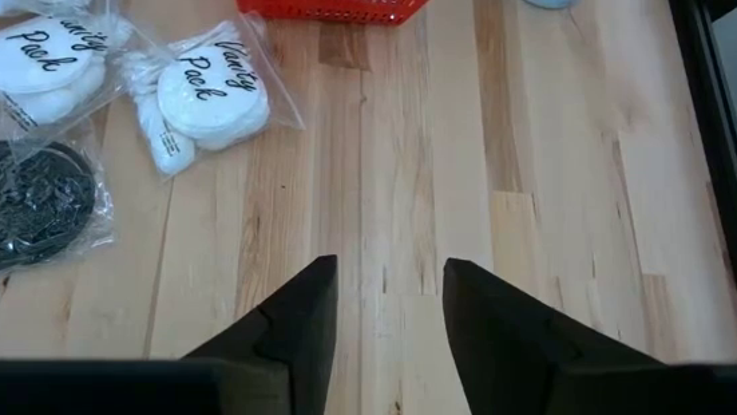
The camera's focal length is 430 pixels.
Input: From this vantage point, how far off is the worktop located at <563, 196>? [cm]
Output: Somewhere near 35 cm.
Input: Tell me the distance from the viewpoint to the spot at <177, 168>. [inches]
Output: Estimated at 10 in.
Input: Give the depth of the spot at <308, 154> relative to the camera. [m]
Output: 0.29 m or so.
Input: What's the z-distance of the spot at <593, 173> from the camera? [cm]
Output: I'd say 36 cm.
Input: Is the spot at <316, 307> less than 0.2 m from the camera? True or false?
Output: True.
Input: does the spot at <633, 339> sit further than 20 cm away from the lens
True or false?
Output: True.
